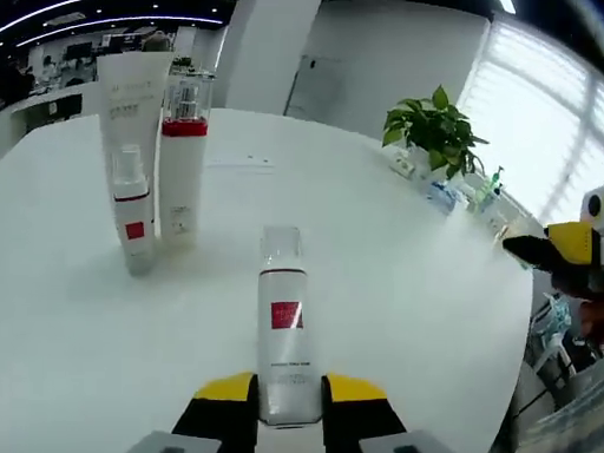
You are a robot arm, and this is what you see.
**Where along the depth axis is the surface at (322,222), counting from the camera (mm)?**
roughly 365 mm

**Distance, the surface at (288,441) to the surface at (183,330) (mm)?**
roughly 116 mm

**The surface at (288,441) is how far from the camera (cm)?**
roughly 12.1 cm

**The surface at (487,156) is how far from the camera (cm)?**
roughly 166.6 cm

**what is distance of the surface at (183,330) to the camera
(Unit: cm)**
roughly 16.6 cm

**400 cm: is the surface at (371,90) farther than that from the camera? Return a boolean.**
false

